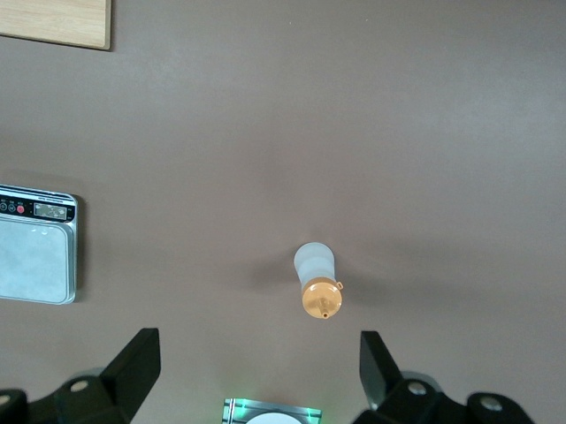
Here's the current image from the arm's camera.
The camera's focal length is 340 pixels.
Is the gripper lined up with the sauce at pixel (317, 281) to within 4 cm?
A: Yes
B: No

B

Is the sauce at pixel (317, 281) beyond where the jaws end up after a 60 cm advance along their pointing direction?
A: Yes
B: No

B

